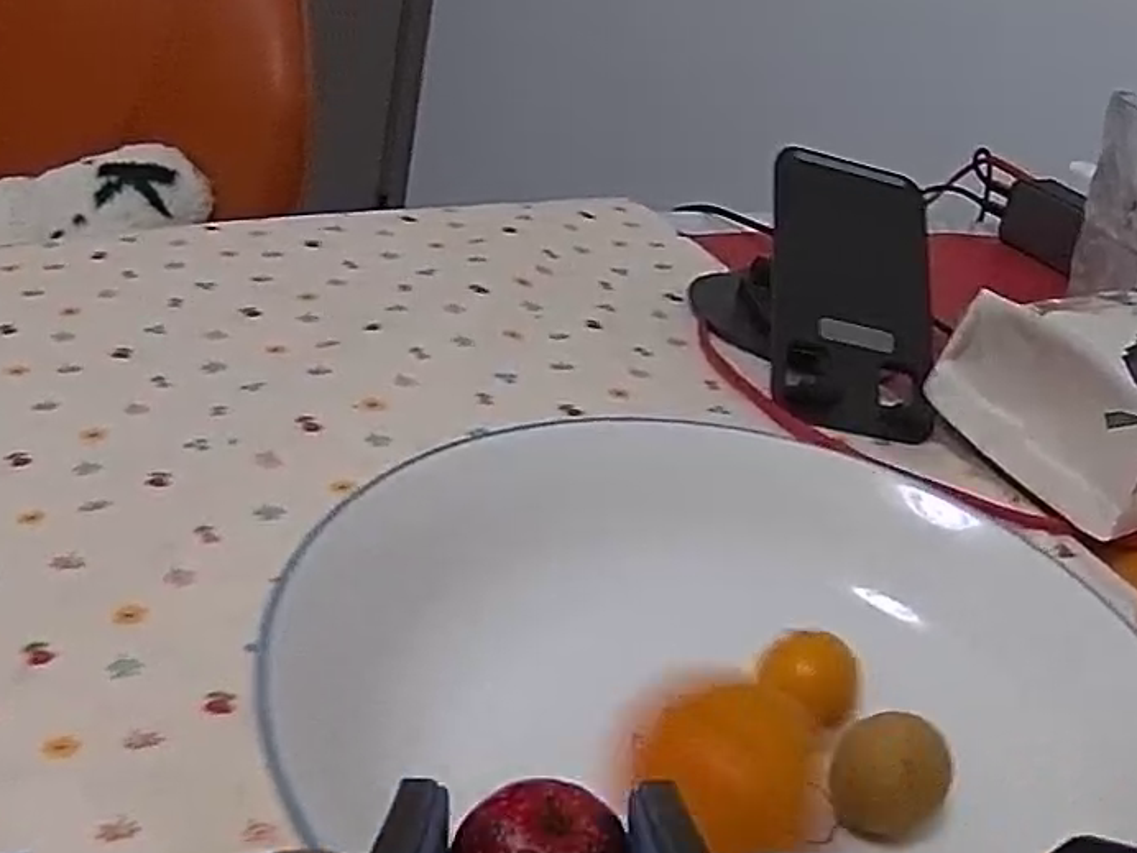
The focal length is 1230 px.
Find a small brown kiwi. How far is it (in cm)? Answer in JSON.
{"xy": [889, 768], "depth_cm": 24.5}
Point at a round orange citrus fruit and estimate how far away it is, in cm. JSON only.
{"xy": [735, 745], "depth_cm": 22.0}
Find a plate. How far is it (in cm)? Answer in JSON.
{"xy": [470, 627], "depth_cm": 27.7}
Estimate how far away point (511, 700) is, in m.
0.27
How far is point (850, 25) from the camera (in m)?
1.06
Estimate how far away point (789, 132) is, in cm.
115.9
